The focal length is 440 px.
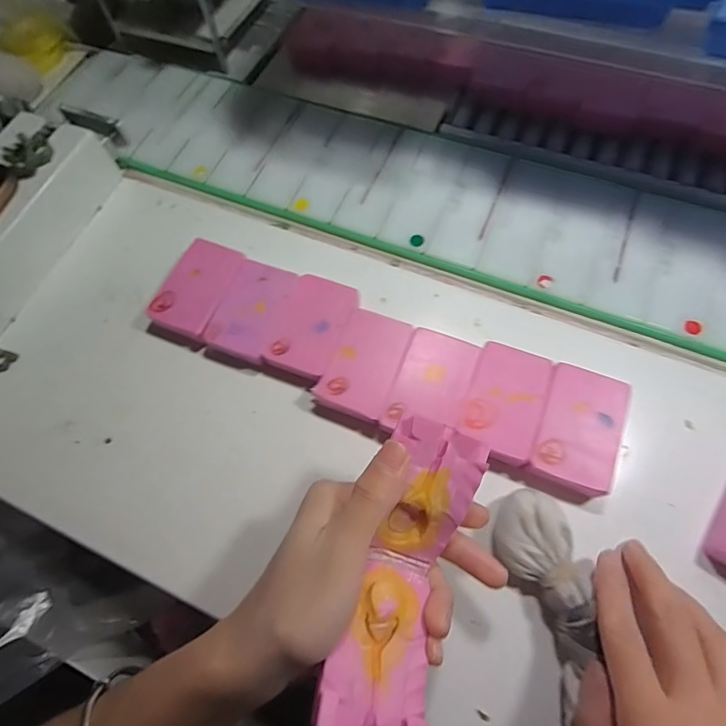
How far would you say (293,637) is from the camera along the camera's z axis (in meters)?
0.169

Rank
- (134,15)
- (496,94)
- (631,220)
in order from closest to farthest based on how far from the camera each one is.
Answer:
1. (631,220)
2. (496,94)
3. (134,15)

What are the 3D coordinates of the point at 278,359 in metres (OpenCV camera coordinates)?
(-0.055, -0.002, 0.286)

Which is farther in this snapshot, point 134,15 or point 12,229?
point 134,15

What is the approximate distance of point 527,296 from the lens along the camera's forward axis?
0.309 meters

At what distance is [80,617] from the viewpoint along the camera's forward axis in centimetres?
29.2

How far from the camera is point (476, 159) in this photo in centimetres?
35.4

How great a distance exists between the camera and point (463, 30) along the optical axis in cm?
27.1

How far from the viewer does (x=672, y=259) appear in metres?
0.308

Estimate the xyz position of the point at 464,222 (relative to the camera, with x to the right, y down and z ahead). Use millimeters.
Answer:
(76, -105, 330)

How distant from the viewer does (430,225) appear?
1.085ft

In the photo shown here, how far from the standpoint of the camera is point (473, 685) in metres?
0.229

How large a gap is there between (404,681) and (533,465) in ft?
0.424

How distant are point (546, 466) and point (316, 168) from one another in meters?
0.281

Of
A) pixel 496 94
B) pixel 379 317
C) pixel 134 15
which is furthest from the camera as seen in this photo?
pixel 134 15

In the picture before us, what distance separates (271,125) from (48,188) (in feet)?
0.590

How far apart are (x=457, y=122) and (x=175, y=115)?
9.86 inches

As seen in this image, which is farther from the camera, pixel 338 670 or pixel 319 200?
pixel 319 200

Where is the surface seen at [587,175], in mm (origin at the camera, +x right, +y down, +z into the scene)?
(175, -146, 346)

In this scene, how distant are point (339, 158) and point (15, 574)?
391mm

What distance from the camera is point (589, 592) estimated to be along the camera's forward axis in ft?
0.721

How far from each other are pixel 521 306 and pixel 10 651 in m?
0.404
